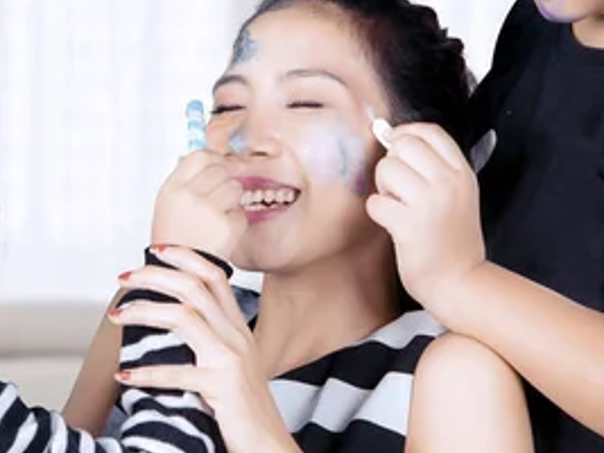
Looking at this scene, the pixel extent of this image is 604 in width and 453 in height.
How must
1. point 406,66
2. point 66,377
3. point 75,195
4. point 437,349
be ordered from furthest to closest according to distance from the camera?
point 75,195, point 66,377, point 406,66, point 437,349

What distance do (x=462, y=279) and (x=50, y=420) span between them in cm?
31

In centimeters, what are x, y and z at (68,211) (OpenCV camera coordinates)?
(-82, -5, 598)

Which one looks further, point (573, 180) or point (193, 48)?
point (193, 48)

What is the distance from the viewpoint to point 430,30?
1.50 meters

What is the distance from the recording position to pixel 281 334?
1.46 metres

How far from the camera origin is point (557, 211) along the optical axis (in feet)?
4.60

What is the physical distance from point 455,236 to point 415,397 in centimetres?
12

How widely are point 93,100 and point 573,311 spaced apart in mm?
4846

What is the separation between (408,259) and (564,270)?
19 centimetres

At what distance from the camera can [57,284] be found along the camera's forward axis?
6003 millimetres

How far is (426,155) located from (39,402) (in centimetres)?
147

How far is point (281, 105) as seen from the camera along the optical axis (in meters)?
1.43

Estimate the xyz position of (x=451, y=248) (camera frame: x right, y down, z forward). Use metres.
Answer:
(0.11, 0.02, 1.24)

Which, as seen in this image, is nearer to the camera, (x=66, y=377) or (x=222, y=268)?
(x=222, y=268)

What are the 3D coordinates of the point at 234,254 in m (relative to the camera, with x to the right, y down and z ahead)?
(-0.06, 0.02, 1.38)

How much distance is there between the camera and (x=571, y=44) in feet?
4.83

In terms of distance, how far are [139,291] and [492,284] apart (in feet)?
0.88

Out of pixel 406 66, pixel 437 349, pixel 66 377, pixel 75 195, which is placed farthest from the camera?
pixel 75 195

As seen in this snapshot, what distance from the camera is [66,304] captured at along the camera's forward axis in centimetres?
315

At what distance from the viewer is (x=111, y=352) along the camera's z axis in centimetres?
149

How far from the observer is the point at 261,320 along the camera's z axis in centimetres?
149

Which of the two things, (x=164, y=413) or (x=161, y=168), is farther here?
(x=161, y=168)
